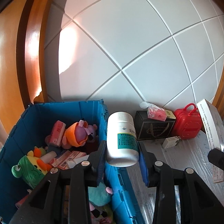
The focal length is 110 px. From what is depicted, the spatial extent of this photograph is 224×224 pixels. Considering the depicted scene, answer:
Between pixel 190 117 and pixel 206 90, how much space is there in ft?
1.575

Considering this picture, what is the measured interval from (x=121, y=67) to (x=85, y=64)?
0.657ft

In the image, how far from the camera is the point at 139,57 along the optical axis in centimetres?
54.0

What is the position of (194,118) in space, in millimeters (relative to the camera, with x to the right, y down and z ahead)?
(609, 39, 608)

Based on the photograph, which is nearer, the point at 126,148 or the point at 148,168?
the point at 148,168

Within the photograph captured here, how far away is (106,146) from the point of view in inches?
4.29

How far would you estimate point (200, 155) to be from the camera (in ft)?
1.837

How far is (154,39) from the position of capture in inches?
18.82

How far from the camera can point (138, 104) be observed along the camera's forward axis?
710mm

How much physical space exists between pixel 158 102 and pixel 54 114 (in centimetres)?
68.9

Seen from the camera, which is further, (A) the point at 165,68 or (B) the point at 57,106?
(A) the point at 165,68

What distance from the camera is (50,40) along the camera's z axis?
1.320 feet

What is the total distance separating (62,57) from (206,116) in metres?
0.626

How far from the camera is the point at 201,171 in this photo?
1.441 feet

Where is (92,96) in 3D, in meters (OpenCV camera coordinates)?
(-0.121, -0.095, 0.631)

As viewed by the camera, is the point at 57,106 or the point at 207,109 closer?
the point at 207,109

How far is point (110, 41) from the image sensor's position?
18.55 inches

